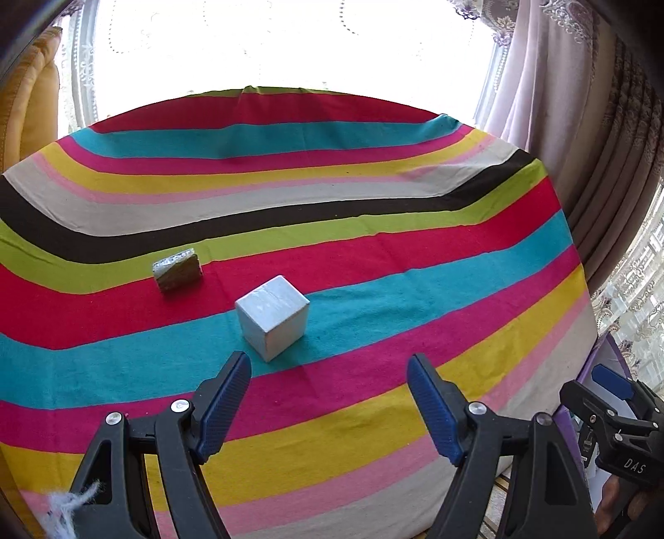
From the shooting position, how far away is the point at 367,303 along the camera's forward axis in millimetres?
236

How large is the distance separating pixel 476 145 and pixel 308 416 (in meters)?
0.592

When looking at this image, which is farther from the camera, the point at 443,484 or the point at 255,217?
the point at 255,217

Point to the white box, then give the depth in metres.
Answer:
(274, 317), 0.161 metres

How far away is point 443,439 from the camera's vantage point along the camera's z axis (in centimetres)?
6.8

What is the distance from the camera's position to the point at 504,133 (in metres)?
0.406

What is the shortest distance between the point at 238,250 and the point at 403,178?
355 mm

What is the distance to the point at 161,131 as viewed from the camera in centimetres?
32.2

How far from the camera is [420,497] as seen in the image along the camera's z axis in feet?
0.412

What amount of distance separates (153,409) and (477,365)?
10.91 inches

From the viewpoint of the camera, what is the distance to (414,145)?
49.7 centimetres

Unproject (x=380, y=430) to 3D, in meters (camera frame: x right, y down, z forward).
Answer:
(0.038, 0.103, 0.161)

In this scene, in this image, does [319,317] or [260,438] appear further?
[319,317]

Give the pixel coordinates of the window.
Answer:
(291,46)

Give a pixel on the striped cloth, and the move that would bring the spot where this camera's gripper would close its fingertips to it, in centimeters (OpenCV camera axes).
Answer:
(374,290), offset (4.6, -3.1, 11.8)

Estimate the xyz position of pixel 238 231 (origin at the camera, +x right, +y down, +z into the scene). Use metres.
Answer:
(-0.105, -0.065, 0.285)

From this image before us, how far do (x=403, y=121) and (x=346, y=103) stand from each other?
149mm

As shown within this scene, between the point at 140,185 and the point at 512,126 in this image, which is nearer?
the point at 140,185

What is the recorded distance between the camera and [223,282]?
0.230 metres

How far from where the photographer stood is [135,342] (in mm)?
173
